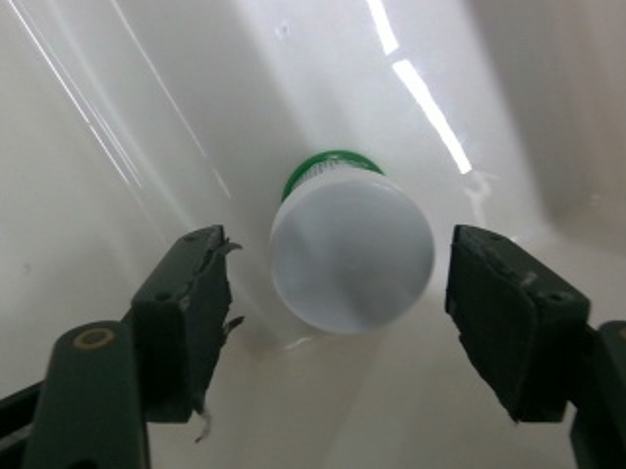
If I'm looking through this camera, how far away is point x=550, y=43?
The camera is 13.8 centimetres from point x=550, y=43.

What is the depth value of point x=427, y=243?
9.5 centimetres from the camera.

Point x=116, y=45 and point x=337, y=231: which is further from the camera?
Point x=116, y=45 is farther.

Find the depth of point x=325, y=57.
About 14.1 centimetres from the camera.

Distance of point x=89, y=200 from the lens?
Roughly 14.6 centimetres from the viewpoint.

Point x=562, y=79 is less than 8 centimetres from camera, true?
no

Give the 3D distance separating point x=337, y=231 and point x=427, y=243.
Roughly 2.1 centimetres.

